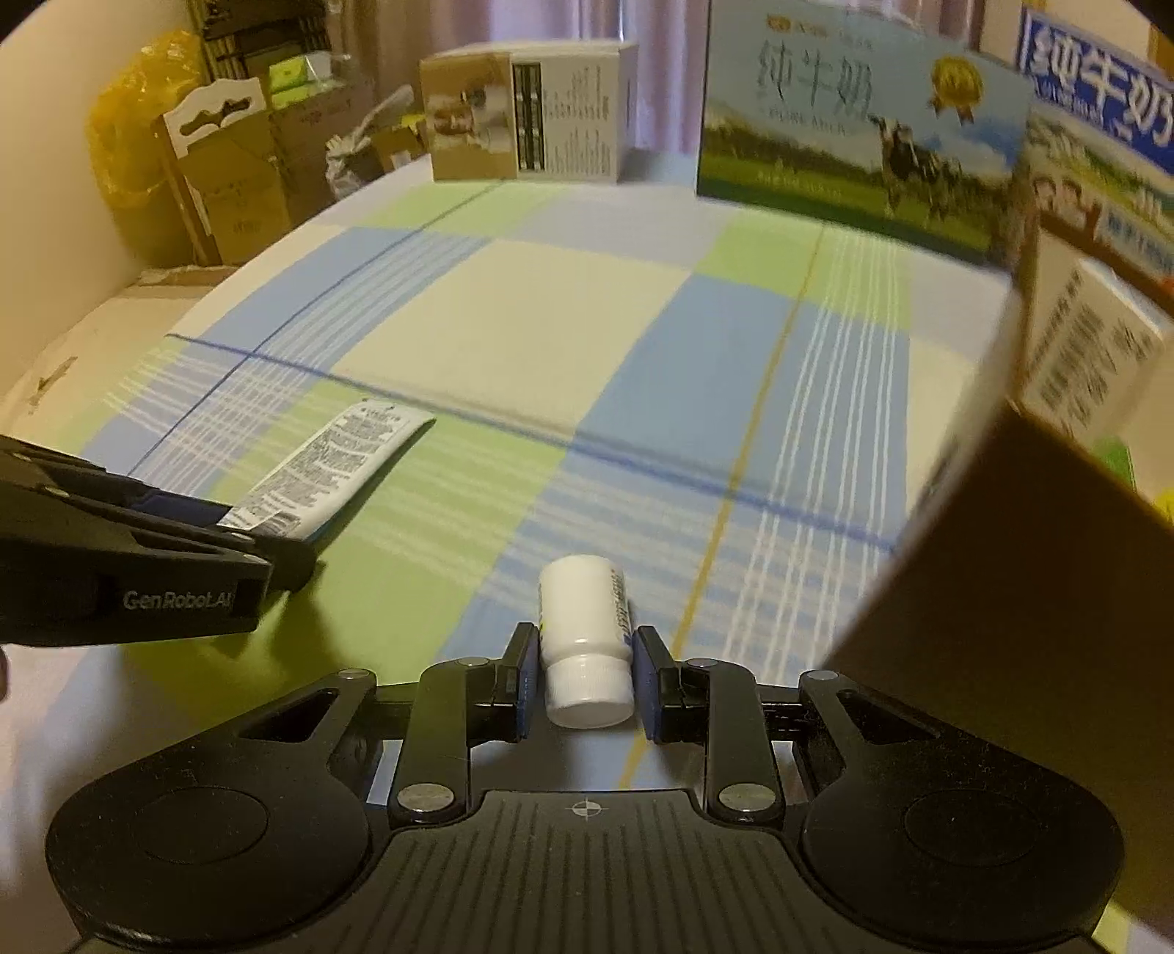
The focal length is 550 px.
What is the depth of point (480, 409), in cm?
24.2
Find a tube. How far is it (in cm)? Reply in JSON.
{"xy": [338, 456], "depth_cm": 21.5}
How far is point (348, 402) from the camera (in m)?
0.25
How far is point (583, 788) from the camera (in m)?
0.14
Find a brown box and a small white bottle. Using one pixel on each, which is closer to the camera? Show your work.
Brown box: at (1028, 587), depth ~ 8.0 cm
Small white bottle: at (582, 624), depth ~ 13.3 cm
Depths: 8.0 < 13.3
Closer to the camera: brown box
